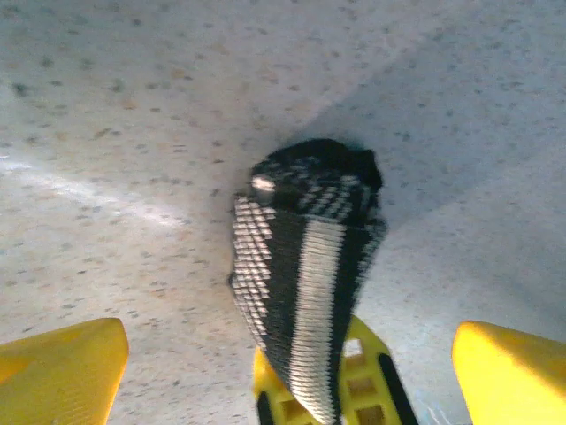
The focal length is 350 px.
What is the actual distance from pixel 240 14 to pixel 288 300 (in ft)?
0.33

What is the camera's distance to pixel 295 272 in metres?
0.12

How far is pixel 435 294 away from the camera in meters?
0.27

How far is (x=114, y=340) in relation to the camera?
0.289 ft

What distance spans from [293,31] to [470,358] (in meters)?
0.12

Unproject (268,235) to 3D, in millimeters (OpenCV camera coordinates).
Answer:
(-5, 8, 120)

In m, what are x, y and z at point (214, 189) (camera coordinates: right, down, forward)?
(-0.029, -0.009, 0.147)

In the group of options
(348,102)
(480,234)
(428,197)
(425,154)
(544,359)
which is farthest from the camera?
(480,234)

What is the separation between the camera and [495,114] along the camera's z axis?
0.19 meters

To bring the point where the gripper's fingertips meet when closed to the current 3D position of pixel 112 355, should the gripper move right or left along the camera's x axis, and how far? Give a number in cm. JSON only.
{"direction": "left", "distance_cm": 4.5}

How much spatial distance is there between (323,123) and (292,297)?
7.5cm

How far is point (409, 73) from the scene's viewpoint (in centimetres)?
15.2

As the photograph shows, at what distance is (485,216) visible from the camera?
9.29 inches

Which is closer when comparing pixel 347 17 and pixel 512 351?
pixel 512 351

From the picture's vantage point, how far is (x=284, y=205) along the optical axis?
4.69 inches

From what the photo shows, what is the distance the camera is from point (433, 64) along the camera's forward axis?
15.4 cm

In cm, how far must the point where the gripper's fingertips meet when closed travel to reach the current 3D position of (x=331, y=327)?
3.7

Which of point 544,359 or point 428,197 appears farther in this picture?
point 428,197

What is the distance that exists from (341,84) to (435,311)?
0.22 metres

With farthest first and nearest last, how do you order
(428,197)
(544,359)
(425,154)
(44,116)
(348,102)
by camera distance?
1. (428,197)
2. (425,154)
3. (348,102)
4. (44,116)
5. (544,359)

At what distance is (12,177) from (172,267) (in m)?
0.07

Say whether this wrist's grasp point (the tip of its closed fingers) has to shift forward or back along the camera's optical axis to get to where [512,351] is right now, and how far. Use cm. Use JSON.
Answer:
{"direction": "back", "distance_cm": 2.2}

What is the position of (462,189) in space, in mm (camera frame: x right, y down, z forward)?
(110, -14, 210)

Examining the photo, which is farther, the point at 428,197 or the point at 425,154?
the point at 428,197

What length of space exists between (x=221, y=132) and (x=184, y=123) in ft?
0.05

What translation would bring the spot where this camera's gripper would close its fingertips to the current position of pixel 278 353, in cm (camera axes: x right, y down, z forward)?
(-0.3, 1.9, 3.7)

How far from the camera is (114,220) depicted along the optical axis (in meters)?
0.14
